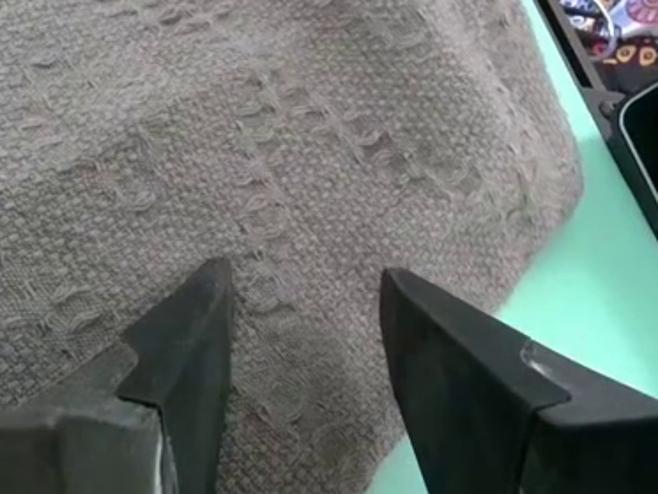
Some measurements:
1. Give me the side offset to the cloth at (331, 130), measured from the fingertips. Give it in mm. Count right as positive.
8
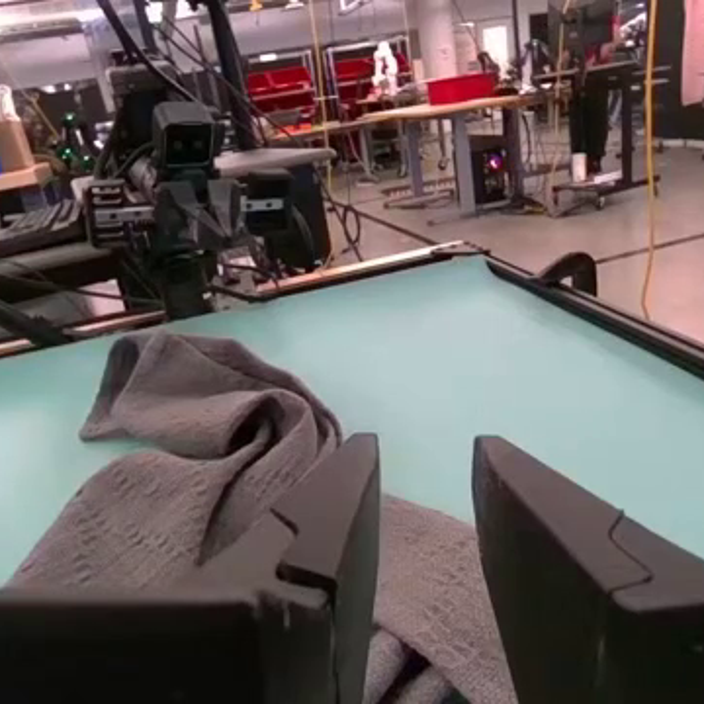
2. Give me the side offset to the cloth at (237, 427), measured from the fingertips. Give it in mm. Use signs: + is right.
-98
